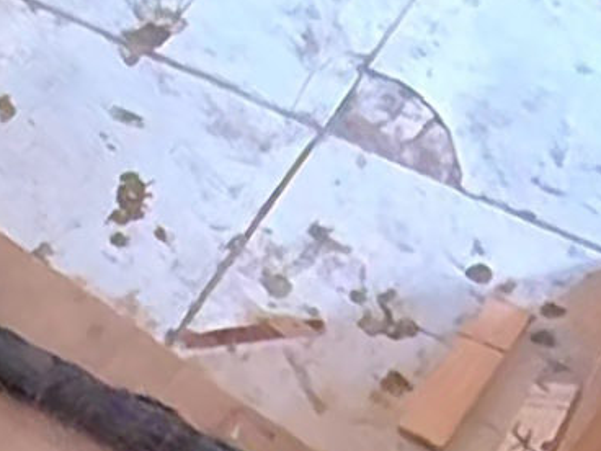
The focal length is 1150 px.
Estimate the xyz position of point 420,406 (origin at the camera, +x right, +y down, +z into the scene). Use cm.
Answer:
(7.2, 11.0, 71.5)

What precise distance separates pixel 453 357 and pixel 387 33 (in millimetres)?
296

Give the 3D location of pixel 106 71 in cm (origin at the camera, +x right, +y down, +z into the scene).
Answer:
(-14.7, -11.7, 86.2)

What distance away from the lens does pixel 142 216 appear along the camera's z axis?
30.81 inches

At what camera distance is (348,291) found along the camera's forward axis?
2.500 ft

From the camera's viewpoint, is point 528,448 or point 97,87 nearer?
point 528,448

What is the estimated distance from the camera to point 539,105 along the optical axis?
88.6cm

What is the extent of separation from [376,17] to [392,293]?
0.873 feet

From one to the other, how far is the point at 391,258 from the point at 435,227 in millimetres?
46

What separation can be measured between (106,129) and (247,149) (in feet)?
0.339

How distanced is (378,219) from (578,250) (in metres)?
0.139

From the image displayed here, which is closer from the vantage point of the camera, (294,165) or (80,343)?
(80,343)

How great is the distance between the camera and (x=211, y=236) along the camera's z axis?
0.777m

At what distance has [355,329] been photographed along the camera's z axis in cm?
74.9

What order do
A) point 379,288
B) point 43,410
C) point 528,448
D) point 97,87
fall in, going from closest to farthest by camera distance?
point 43,410 < point 528,448 < point 379,288 < point 97,87

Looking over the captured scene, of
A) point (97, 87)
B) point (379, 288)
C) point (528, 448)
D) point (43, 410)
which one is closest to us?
point (43, 410)

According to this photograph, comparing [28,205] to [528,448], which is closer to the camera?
[528,448]

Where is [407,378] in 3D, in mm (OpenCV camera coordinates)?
(66, 95, 729)

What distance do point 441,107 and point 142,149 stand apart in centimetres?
22.9

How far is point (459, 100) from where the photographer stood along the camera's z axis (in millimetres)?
881

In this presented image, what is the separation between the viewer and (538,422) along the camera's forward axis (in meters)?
0.700

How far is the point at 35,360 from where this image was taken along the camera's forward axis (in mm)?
525

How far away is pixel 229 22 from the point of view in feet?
2.987
